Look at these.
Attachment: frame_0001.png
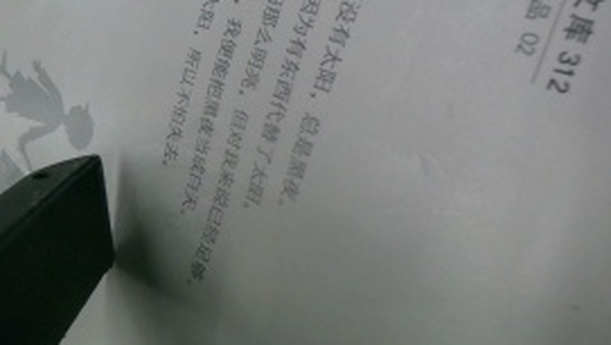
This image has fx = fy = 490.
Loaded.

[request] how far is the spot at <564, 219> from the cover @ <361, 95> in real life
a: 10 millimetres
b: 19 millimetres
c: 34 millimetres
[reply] c
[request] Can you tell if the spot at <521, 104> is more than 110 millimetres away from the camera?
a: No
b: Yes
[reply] a
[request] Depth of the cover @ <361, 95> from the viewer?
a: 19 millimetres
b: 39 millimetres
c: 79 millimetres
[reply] c
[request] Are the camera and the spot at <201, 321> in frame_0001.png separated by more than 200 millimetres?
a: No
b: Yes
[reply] a
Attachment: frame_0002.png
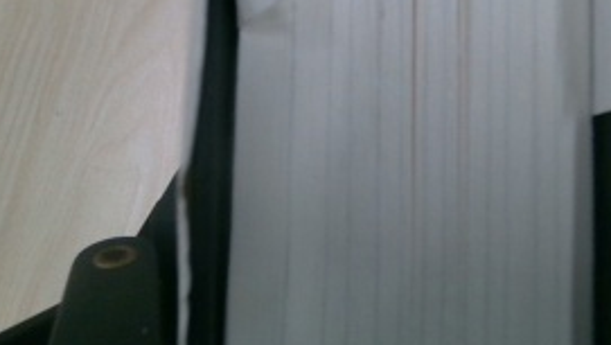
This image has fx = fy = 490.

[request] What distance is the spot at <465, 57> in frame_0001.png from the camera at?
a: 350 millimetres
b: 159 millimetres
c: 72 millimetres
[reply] c
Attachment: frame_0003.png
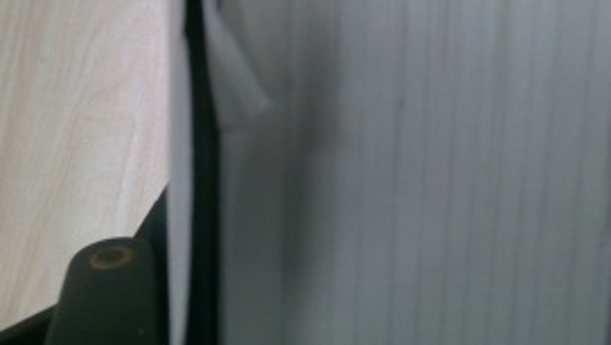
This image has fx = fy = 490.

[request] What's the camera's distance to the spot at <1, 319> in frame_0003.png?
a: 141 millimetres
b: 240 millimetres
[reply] b
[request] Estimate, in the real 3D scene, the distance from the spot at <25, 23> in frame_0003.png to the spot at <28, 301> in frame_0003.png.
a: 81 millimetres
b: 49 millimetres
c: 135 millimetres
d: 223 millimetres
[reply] c
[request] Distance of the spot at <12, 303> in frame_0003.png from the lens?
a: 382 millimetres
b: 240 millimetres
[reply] b
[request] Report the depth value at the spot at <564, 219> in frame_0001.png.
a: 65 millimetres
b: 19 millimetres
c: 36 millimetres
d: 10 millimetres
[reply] a
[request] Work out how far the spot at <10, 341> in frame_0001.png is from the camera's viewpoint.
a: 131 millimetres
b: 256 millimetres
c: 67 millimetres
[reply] c
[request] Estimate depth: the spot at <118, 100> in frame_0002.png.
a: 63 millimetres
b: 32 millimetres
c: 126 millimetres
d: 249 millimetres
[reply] d
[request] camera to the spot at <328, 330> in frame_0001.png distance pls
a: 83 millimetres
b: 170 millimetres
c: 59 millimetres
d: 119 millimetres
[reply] a
